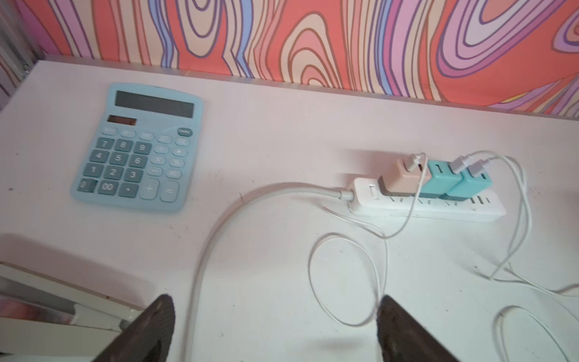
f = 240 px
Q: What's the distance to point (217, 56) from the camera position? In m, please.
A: Somewhere near 0.401 m.
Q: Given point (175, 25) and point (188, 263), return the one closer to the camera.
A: That would be point (188, 263).
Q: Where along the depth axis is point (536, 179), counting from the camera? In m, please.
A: 0.452 m from the camera.
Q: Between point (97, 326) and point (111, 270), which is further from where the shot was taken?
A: Point (111, 270), by depth.
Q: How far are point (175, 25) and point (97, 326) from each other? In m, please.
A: Straight line: 0.379 m.
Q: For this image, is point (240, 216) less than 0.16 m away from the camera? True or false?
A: false
